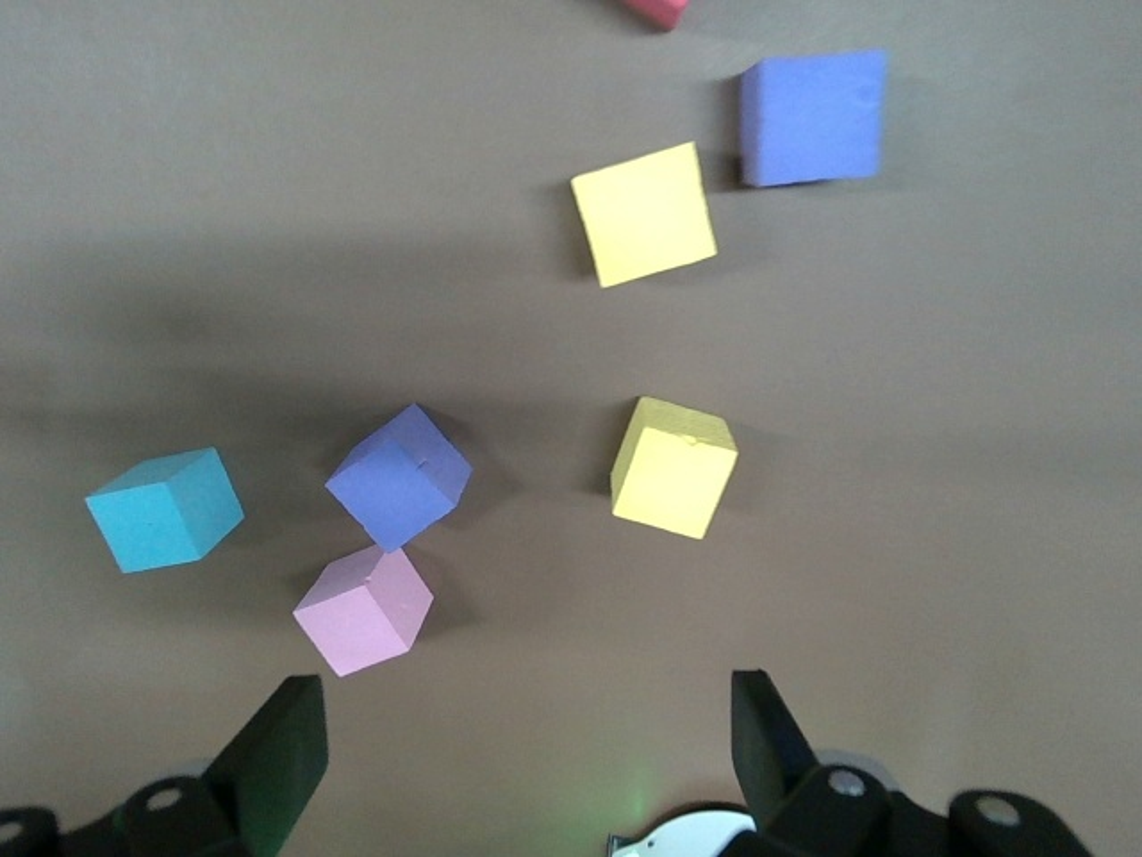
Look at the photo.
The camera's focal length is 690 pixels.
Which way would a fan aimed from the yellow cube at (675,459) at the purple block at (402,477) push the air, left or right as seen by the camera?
left
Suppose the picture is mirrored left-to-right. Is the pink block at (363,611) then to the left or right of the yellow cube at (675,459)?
right
